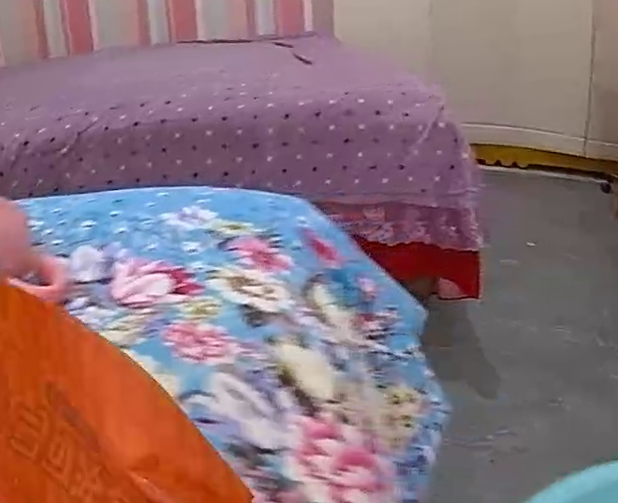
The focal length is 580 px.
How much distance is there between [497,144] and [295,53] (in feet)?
3.89

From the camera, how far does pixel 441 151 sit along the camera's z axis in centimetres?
98.7

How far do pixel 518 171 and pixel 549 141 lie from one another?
233 millimetres

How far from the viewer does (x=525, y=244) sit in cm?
170.7

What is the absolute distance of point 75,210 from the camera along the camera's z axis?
1.331 feet

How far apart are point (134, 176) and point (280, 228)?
2.123 feet

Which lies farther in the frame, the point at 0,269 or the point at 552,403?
the point at 552,403

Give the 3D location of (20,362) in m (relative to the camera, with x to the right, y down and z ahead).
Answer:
(-0.074, 0.027, 0.134)

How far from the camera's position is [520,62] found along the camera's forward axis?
2.31m

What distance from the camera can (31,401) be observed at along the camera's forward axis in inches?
5.09

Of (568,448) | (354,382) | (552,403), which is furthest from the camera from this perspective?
(552,403)

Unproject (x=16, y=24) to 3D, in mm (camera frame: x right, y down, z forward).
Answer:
(-1401, -1245, 2545)

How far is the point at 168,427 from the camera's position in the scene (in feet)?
0.39

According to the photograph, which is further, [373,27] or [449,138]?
[373,27]

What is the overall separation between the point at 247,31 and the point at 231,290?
268.8 cm

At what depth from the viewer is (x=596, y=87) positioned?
7.768 ft

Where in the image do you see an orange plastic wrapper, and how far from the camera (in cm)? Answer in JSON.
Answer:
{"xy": [59, 408], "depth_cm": 12.5}

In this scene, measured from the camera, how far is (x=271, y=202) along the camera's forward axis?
43.1 centimetres
